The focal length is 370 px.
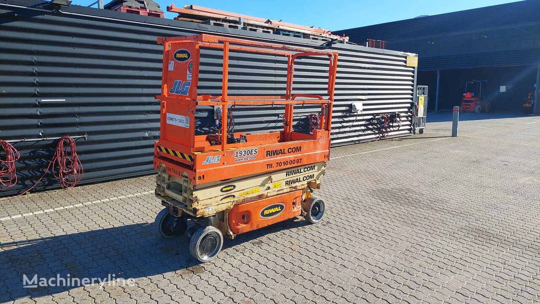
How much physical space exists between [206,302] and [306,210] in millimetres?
2455

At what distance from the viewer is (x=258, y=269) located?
4.44 m

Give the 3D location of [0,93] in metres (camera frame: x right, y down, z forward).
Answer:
(-4.77, -1.04, 6.46)

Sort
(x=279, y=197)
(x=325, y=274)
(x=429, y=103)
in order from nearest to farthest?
(x=325, y=274) < (x=279, y=197) < (x=429, y=103)

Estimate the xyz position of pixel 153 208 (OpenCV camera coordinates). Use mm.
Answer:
(-2033, 981, 6371)

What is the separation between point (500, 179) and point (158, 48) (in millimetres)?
8491

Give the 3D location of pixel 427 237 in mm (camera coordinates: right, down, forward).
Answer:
(2342, 1279, 5449)

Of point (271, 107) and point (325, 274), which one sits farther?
point (271, 107)

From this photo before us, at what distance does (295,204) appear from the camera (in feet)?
18.6

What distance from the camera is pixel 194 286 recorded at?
4043 mm

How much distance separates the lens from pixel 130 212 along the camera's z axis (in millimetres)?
6145

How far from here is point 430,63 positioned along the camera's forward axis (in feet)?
101

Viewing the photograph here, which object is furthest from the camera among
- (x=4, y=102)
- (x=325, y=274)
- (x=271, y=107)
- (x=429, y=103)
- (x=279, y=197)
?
(x=429, y=103)

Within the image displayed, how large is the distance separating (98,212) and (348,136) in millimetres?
8976

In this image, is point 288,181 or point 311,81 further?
point 311,81

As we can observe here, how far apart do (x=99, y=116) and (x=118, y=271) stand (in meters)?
4.31

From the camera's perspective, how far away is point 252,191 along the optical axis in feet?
16.4

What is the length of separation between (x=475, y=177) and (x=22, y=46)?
9962 mm

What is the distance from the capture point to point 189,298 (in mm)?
3799

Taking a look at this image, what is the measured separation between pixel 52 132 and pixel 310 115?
6.92 meters

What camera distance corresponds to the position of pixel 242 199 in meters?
4.91

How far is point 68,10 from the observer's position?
6941mm

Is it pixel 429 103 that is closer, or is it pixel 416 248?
pixel 416 248
